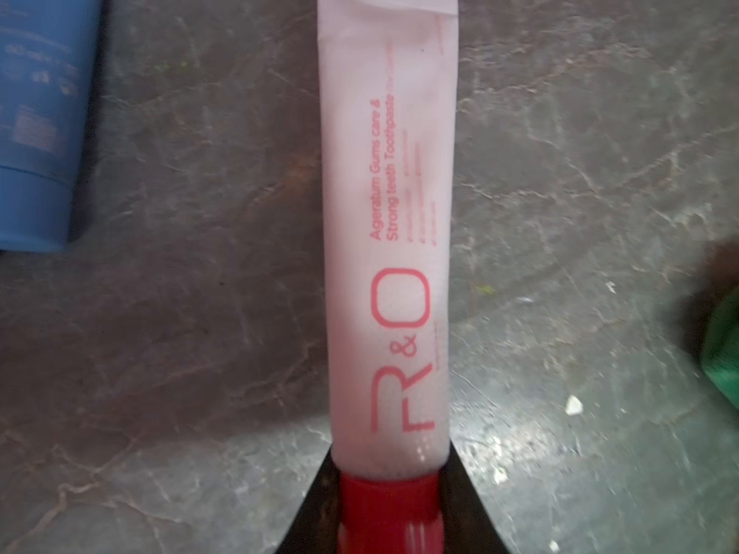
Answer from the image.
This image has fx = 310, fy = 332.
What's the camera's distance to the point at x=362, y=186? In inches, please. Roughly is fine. 3
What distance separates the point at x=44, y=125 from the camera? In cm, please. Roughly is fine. 11
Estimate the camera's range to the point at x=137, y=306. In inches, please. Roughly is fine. 5
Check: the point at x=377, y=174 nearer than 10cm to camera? Yes
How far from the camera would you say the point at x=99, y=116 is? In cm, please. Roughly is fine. 13
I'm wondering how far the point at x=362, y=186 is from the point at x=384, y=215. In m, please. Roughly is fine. 0.01
